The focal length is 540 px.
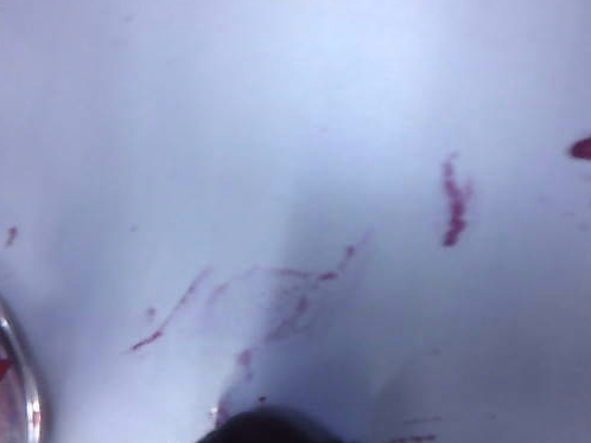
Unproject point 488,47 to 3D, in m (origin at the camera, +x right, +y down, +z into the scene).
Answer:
(0.033, -0.030, 0.092)

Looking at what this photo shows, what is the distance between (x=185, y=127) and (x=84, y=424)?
6.9 centimetres

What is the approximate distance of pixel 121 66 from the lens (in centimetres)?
11.0

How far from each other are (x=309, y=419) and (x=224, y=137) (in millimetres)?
58

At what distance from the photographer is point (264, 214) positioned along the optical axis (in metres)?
0.105

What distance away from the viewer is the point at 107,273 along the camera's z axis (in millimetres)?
115

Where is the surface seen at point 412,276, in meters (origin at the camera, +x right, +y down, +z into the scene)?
(0.022, 0.010, 0.099)

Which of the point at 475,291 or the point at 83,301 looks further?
the point at 83,301

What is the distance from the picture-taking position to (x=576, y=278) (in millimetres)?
92

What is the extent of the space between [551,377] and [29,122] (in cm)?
11.4

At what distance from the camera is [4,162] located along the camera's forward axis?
4.67 inches

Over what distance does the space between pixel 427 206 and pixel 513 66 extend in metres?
0.027

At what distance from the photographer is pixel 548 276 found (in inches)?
3.65

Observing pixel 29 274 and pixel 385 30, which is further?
pixel 29 274

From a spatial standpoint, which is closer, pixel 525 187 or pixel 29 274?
pixel 525 187

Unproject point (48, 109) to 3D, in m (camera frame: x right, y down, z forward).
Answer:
(-0.051, -0.023, 0.115)

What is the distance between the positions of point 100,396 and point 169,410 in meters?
0.016

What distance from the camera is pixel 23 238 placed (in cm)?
11.9

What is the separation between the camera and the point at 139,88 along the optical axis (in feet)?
0.358

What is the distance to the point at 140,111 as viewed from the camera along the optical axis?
10.9 cm
